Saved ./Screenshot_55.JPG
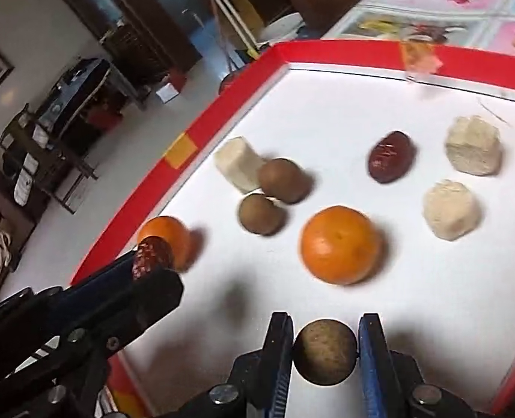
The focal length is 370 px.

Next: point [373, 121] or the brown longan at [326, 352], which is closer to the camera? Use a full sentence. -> Looking at point [373, 121] and the brown longan at [326, 352], what sits nearer the lens is the brown longan at [326, 352].
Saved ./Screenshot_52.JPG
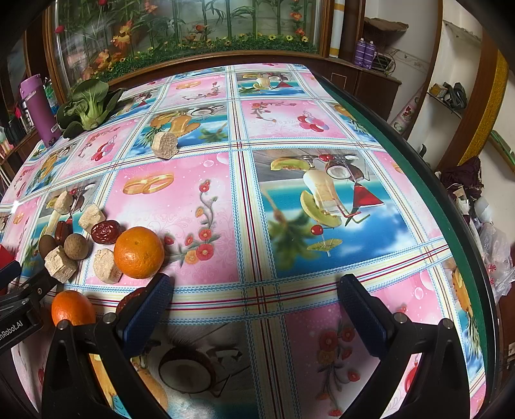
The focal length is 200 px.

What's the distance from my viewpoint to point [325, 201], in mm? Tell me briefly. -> Measured from the camera, point [325, 201] is 149 mm away.
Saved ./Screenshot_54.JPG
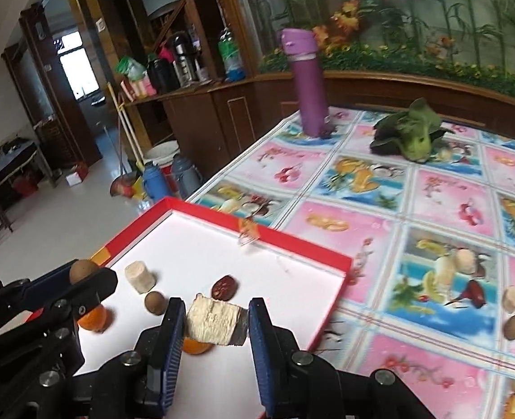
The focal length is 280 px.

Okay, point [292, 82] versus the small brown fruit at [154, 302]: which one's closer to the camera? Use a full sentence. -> Comparing point [292, 82] and the small brown fruit at [154, 302], the smaller distance from the camera belongs to the small brown fruit at [154, 302].
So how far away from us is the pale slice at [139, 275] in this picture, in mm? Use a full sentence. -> Relative to the camera, the pale slice at [139, 275] sits at a depth of 254 mm.
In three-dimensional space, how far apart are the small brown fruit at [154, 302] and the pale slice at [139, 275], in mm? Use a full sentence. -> The segment joining the small brown fruit at [154, 302] and the pale slice at [139, 275] has a length of 39 mm.
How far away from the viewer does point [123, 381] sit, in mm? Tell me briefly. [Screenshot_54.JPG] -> From the lens, point [123, 381] is about 58 mm away.
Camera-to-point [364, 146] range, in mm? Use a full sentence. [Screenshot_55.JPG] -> Seen from the camera, point [364, 146] lies at a depth of 201 mm.
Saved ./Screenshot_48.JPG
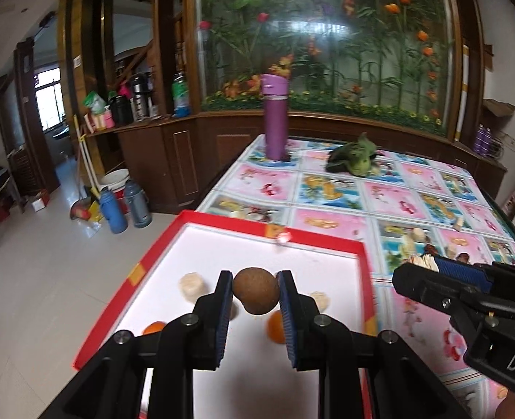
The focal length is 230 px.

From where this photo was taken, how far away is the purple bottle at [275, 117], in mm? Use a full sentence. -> Relative to the camera, the purple bottle at [275, 117] sits at a depth of 511 mm.
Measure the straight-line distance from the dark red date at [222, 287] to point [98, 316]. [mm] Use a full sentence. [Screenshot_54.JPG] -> The real-world distance between the dark red date at [222, 287] and point [98, 316] is approximately 128 mm.
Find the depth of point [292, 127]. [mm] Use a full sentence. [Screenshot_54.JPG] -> From where the picture was taken, point [292, 127] is about 578 mm away.
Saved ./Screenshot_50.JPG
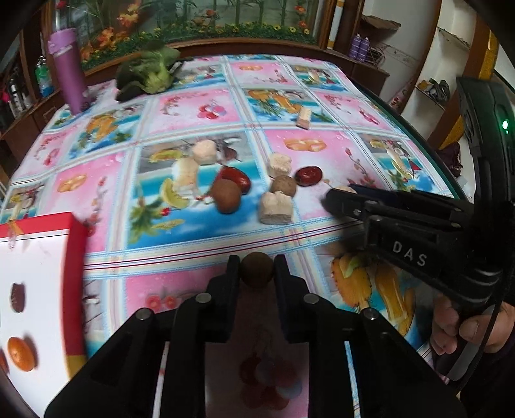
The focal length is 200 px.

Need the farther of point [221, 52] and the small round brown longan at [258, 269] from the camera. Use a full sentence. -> Checking point [221, 52] against the small round brown longan at [258, 269], the farther from the camera turns out to be point [221, 52].
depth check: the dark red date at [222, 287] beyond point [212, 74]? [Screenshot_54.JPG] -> nope
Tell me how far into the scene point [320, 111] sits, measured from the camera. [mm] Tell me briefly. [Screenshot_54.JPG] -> The depth of point [320, 111] is 512 mm.
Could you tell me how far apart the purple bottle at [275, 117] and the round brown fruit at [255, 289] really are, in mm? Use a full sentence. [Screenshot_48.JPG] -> A straight line from the purple bottle at [275, 117] to the round brown fruit at [255, 289] would be 488 mm long.
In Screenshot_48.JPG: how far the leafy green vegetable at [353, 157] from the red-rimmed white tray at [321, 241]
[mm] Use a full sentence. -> The direct distance between the leafy green vegetable at [353, 157] and the red-rimmed white tray at [321, 241] works out to 275 mm.
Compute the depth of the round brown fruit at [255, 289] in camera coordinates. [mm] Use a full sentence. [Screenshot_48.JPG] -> The round brown fruit at [255, 289] appears at a camera distance of 100 mm.
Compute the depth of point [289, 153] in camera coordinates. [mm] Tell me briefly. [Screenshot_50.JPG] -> The depth of point [289, 153] is 201 mm.
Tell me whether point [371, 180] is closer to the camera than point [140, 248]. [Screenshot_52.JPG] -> nope
